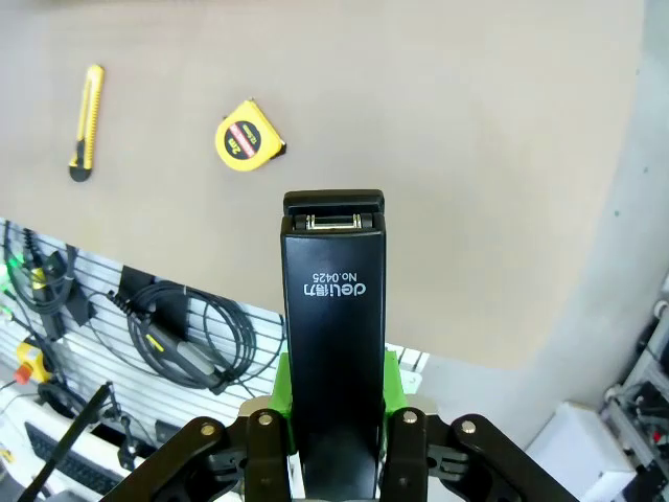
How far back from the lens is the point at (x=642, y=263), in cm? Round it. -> 128cm.
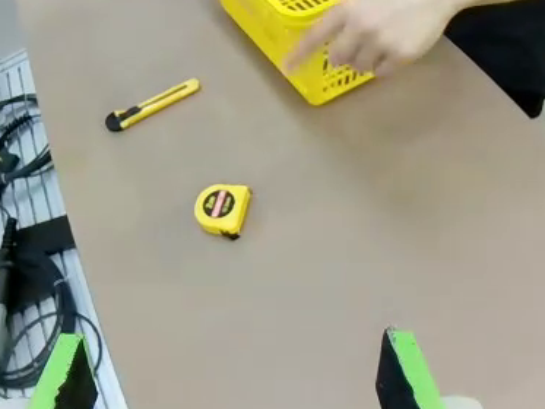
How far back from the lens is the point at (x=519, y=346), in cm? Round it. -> 50cm.
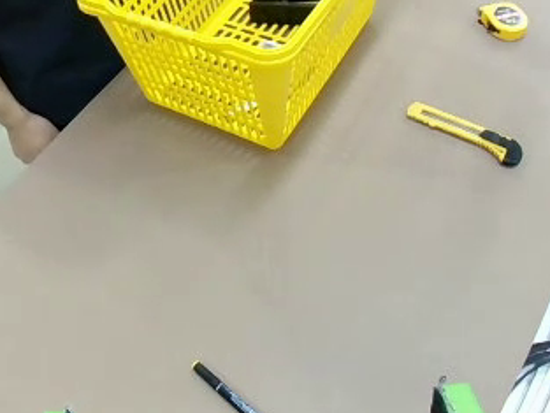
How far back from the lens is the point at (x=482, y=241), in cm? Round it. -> 65cm.
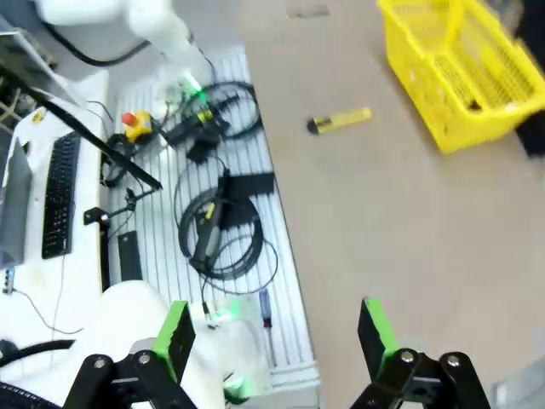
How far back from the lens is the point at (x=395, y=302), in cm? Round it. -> 52cm.
